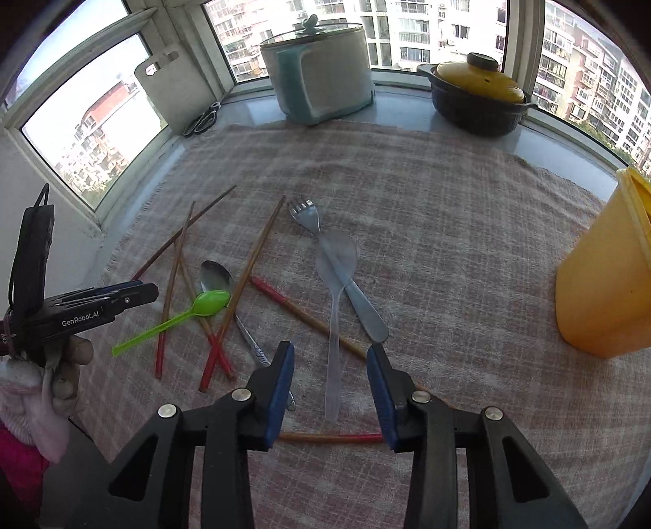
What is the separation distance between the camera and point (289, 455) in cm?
16.2

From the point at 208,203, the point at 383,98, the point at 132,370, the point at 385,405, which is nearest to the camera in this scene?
the point at 385,405

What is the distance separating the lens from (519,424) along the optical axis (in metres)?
0.14

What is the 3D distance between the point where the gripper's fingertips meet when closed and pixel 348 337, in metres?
0.07

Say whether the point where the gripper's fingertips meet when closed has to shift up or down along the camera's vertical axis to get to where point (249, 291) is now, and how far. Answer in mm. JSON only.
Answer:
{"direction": "up", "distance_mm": 28}

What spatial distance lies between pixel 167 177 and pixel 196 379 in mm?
375

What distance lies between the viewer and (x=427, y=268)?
20.8 centimetres

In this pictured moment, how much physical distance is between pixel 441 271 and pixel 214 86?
0.68 meters

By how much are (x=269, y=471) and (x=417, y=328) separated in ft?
0.56

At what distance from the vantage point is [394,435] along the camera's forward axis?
0.07 meters

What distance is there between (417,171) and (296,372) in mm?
250

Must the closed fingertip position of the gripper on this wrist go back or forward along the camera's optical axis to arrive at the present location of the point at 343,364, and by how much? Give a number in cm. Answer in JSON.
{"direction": "forward", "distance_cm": 5.9}

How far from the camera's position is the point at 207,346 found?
0.703 ft

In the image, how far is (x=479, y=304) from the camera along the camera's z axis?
18.6 centimetres

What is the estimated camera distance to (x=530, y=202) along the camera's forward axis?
0.709 feet

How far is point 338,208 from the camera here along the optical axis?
0.25m

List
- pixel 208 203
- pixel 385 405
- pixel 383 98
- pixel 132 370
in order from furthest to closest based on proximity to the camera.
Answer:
pixel 383 98, pixel 208 203, pixel 132 370, pixel 385 405

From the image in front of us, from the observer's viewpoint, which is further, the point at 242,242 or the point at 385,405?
the point at 242,242

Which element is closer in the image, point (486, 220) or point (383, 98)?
point (486, 220)

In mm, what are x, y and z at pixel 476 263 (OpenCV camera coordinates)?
(137, -18, 201)

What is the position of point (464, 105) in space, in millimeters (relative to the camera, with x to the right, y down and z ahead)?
(189, -246, 242)

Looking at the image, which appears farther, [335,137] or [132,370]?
[335,137]

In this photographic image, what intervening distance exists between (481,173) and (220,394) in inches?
14.67

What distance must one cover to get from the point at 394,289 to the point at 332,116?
0.30m

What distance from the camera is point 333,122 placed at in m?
0.33

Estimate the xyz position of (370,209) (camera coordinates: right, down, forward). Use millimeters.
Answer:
(44, -75, 245)

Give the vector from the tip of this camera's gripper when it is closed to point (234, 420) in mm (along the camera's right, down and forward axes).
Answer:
(-29, 5, -65)
